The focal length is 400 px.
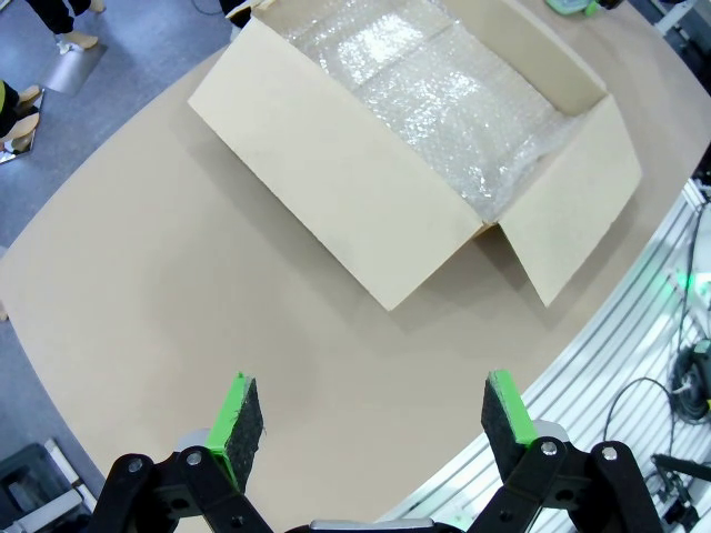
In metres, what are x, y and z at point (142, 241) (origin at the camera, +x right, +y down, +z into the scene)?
(-0.258, -0.038, 0.443)

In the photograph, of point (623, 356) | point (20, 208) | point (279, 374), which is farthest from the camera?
point (20, 208)

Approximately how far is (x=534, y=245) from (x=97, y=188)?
532 mm

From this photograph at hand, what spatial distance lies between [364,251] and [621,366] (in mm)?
537

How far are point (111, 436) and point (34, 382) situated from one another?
1.34 meters

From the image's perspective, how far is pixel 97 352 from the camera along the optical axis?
1.388 feet

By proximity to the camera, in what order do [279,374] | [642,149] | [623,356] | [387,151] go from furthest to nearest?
[623,356] > [642,149] > [279,374] > [387,151]

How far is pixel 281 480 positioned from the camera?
0.42 m

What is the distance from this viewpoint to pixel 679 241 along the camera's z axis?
622 millimetres

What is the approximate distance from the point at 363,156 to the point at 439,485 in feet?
1.57

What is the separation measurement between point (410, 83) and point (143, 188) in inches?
14.28

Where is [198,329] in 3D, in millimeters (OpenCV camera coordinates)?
(-179, 65, 434)

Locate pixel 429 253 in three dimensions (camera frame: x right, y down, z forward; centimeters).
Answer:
(7.1, -1.8, 37.8)

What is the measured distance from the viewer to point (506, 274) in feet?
1.50

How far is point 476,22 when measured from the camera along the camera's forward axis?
46.6cm

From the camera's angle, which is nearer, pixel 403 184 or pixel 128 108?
pixel 403 184

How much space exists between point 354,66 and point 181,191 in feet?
0.88

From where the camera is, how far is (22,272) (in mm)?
430

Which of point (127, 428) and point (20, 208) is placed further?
point (20, 208)

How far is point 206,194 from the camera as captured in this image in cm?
45.3

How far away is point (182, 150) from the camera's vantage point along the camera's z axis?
0.46m

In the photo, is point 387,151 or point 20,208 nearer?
point 387,151

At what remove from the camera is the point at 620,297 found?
0.60 m
